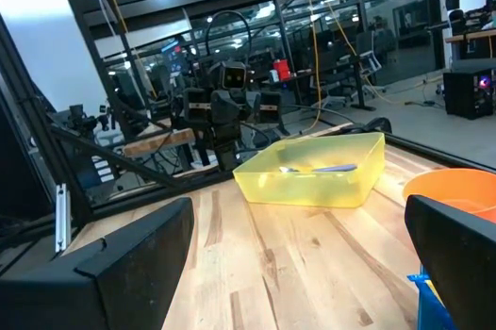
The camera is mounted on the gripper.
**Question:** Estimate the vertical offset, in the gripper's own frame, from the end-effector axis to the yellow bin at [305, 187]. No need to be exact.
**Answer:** In the gripper's frame, the vertical correction needed to align with the yellow bin at [305, 187] is 16cm down.

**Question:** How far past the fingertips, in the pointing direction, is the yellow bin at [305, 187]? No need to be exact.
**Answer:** In the gripper's forward direction, the gap from the tips to the yellow bin measures 37cm.

